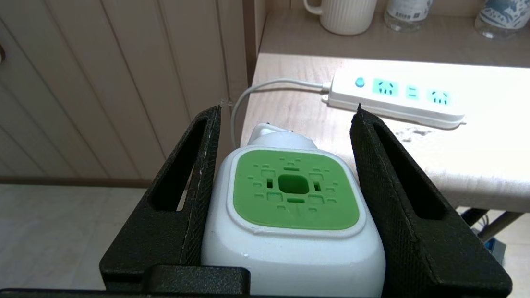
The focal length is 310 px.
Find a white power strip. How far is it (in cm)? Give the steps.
Location: (395, 94)
Endpoints: (332, 79), (458, 105)
Span in the image = sqrt((458 - 332)^2 + (105 - 79)^2) = 129 px
Real span: about 15.5 cm
Distance = focal length * real span / span in the image = 310 * 15.5 / 129 = 37.2 cm
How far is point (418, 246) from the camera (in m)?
0.070
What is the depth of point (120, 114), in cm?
88.0
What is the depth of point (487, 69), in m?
0.469
